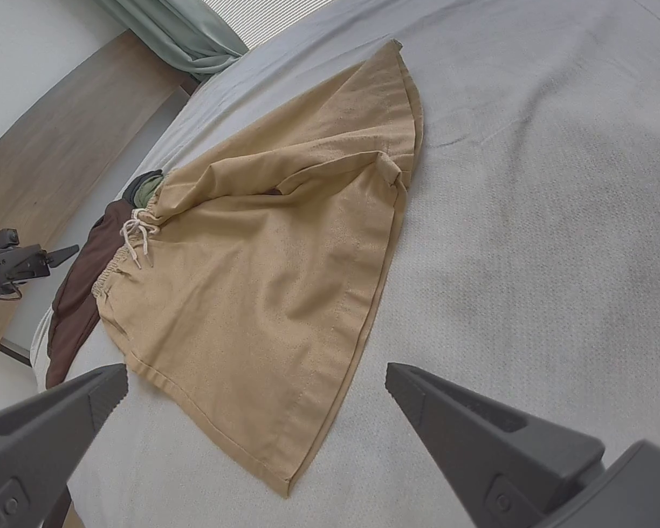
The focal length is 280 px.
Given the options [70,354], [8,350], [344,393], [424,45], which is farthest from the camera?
[8,350]

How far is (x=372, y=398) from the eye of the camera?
0.155 m

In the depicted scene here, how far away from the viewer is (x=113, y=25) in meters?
0.747

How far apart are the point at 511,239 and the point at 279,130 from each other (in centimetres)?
27.4

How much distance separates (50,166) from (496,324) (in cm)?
117.9

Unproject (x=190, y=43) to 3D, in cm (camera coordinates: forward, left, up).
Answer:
(89.8, 57.3, 97.7)

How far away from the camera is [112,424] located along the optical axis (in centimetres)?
23.1

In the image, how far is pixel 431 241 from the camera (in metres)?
0.183

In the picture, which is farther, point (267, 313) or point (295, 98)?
point (295, 98)

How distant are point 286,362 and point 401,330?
0.079 meters

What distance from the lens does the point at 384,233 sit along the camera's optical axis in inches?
7.48

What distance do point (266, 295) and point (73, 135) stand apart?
3.564 feet

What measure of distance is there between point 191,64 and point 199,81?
155 mm

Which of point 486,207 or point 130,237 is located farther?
point 130,237

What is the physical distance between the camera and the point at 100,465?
0.677 feet

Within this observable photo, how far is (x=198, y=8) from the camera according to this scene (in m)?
0.799

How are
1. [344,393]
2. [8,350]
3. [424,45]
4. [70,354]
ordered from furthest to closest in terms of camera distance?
[8,350] > [70,354] > [424,45] > [344,393]

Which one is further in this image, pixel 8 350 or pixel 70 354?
pixel 8 350

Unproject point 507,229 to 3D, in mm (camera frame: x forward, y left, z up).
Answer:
(158, -107, 17)

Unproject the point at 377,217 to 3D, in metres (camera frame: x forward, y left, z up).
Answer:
(0.194, -0.033, 0.031)

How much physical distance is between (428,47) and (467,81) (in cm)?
11.5

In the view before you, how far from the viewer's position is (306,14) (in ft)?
2.922

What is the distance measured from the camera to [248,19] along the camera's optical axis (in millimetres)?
915
